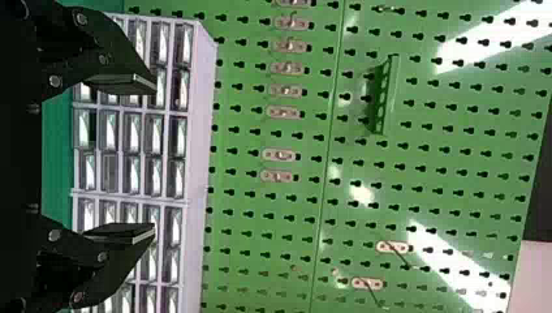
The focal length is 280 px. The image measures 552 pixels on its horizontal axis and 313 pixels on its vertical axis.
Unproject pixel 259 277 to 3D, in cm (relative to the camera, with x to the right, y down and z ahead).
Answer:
(-4.6, 30.5, 72.6)

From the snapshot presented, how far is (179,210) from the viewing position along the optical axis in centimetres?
54.6

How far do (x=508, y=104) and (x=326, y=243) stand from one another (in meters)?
0.55

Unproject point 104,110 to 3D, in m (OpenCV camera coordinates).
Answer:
(-0.317, -0.090, 0.512)

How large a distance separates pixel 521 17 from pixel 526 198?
0.43m

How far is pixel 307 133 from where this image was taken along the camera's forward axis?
682 millimetres

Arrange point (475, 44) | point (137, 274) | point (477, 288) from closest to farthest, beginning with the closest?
point (137, 274), point (475, 44), point (477, 288)

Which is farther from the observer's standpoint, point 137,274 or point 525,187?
point 525,187

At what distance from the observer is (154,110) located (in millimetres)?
520

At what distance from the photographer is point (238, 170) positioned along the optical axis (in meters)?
0.70

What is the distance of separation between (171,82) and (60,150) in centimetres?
21.2

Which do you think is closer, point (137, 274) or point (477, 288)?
point (137, 274)

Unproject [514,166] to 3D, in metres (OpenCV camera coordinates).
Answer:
(0.581, 0.018, 0.680)

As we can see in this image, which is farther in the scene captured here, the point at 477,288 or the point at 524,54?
the point at 477,288

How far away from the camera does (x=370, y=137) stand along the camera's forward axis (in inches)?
26.78

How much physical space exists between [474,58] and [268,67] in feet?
1.59

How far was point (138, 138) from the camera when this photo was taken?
0.52 metres

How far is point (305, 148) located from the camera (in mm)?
686

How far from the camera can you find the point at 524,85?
0.66 metres

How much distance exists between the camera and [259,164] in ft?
2.27

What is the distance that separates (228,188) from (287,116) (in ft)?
0.75

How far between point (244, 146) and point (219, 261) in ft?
1.00

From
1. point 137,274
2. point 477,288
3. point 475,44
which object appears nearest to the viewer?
point 137,274
